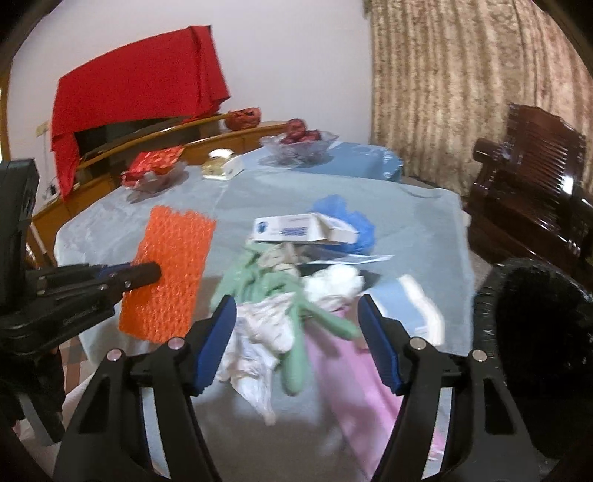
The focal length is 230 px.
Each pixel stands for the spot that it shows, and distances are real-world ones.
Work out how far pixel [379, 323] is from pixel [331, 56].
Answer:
240 centimetres
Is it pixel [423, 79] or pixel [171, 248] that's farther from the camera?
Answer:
pixel [423, 79]
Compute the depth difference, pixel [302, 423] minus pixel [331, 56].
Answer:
-149 centimetres
